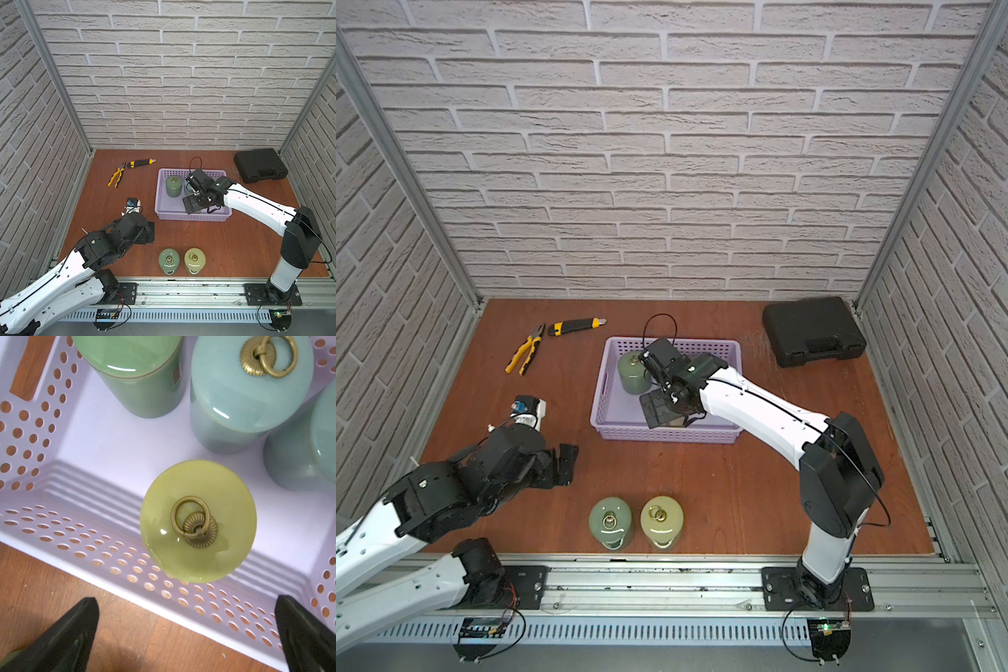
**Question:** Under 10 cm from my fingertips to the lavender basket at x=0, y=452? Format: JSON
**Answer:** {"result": false}

